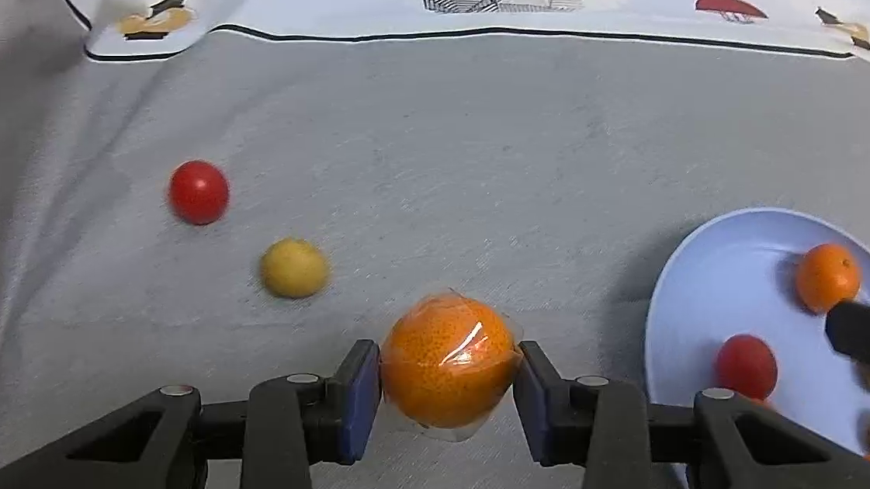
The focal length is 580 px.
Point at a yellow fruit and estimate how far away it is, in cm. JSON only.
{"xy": [295, 268], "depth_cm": 25.0}
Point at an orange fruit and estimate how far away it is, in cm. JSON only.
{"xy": [450, 355], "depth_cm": 14.3}
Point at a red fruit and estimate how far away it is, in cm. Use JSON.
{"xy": [743, 359], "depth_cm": 23.7}
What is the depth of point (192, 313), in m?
0.25
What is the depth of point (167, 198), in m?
0.28
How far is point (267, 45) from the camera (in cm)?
36.0
